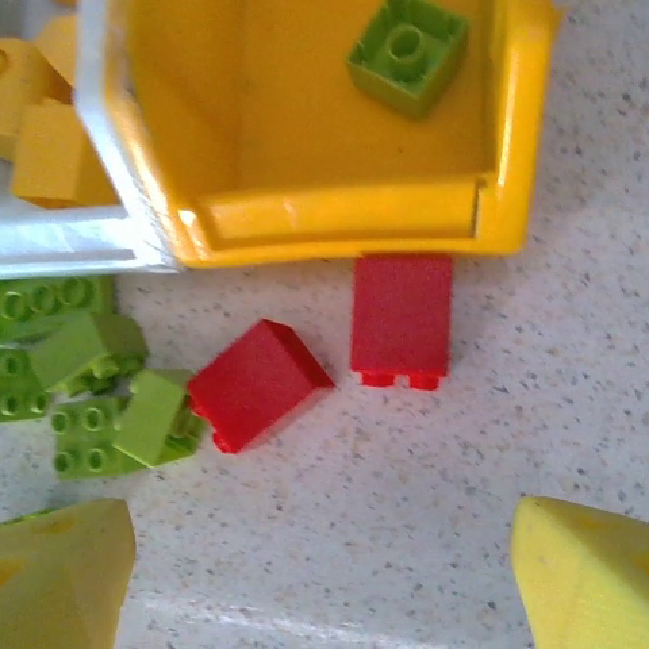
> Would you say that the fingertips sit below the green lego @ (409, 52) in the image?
yes
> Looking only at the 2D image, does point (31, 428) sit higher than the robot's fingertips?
yes
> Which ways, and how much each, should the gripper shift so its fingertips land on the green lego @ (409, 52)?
right 3.3 cm; up 7.8 cm; forward 15.1 cm
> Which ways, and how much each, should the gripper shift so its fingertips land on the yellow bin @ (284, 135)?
left 1.4 cm; up 4.7 cm; forward 16.4 cm
